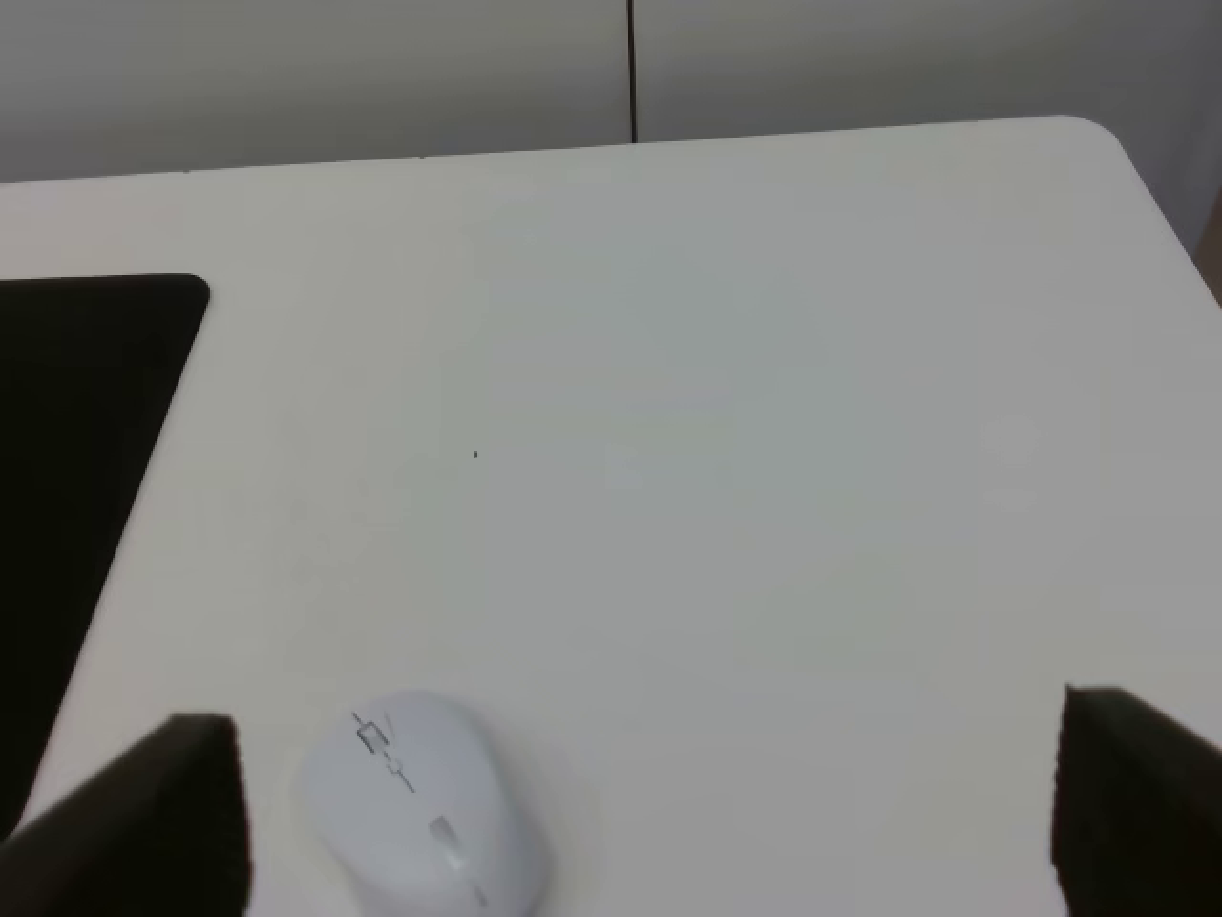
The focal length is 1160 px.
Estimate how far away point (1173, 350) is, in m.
0.527
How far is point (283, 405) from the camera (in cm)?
51.8
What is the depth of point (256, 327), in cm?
55.1
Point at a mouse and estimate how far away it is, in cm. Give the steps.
Position in the image: (405, 793)
Endpoints: (342, 867), (503, 775)
Size in pixels = √((503 - 342)² + (867 - 775)²) = 185 px
True size ≈ 5.7 cm
Depth = focal length · true size / size in pixels = 1160 · 5.7 / 185 = 35.7 cm
